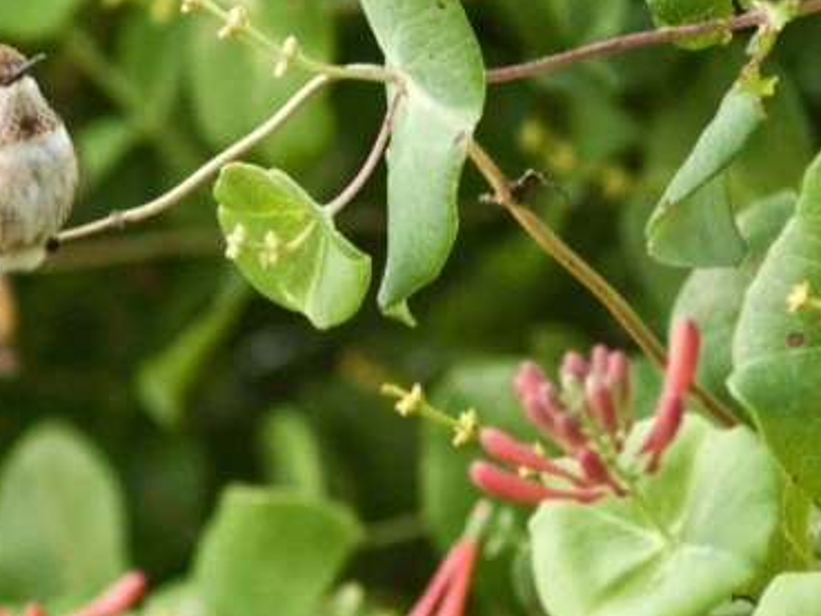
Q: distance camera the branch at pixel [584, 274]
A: 74.8 cm
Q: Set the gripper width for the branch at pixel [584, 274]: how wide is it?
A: 0.4 cm
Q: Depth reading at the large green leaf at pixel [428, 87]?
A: 72.7 cm
